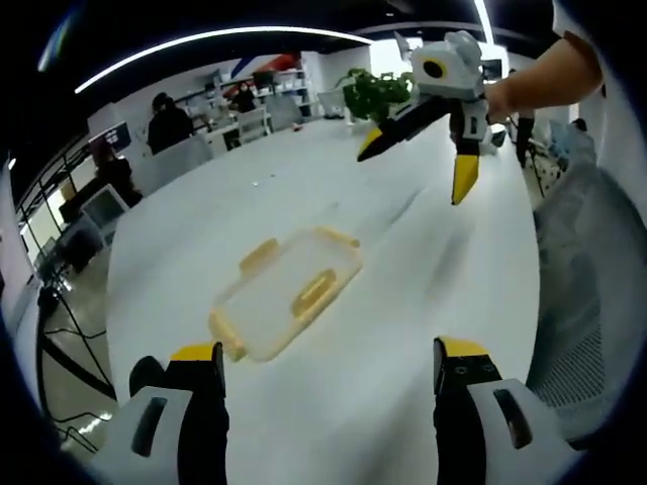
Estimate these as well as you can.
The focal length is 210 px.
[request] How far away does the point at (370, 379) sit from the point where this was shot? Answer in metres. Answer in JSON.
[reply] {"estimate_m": 0.153}
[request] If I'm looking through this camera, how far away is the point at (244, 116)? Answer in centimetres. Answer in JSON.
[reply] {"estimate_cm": 242.9}
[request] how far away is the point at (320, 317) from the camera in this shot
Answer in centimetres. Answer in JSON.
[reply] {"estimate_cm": 20.7}
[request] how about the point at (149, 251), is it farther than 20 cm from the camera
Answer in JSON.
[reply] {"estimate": true}
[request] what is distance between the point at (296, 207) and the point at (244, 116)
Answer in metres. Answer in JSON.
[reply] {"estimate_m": 2.877}
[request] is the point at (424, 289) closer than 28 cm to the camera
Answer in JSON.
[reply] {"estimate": true}
